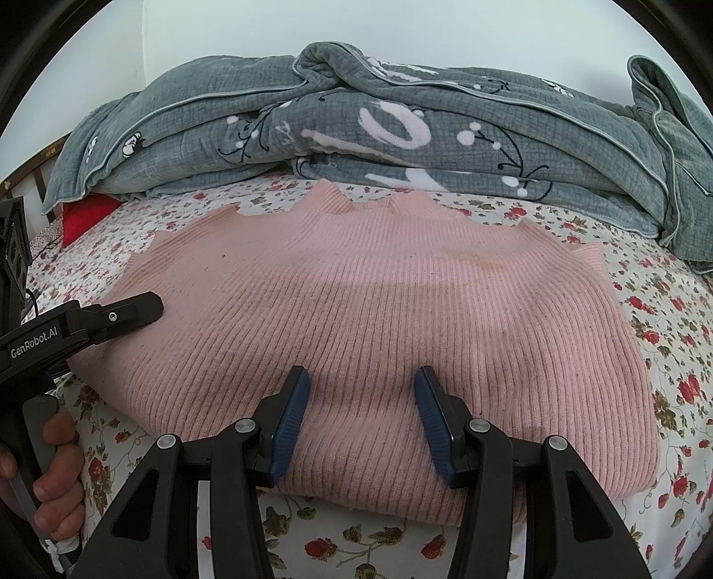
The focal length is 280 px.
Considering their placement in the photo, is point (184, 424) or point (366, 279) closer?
point (184, 424)

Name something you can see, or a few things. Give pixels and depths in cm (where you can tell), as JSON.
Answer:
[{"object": "sweater", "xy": [370, 312], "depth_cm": 13.6}, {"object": "flowery bed", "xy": [669, 321]}, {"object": "grey blanket", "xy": [357, 129], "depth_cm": 30.1}]

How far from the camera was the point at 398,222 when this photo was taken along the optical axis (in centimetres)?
22.5

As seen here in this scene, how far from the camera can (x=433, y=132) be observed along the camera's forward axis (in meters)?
0.288

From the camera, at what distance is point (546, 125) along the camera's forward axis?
0.760 ft

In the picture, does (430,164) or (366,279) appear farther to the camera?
(430,164)

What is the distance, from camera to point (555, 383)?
0.088m

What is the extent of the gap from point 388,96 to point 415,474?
0.406m

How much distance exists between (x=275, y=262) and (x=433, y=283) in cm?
9.9

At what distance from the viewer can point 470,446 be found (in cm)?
6.9

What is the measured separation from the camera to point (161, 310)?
0.136m

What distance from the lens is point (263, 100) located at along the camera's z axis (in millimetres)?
326

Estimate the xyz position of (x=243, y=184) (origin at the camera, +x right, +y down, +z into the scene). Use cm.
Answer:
(-20.6, -20.6, 41.3)

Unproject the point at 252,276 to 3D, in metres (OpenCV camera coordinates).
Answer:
(-0.066, -0.016, 0.157)

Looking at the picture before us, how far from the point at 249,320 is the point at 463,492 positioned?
121mm

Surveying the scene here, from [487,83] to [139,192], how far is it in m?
0.801

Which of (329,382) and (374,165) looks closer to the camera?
(329,382)

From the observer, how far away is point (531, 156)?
0.867ft
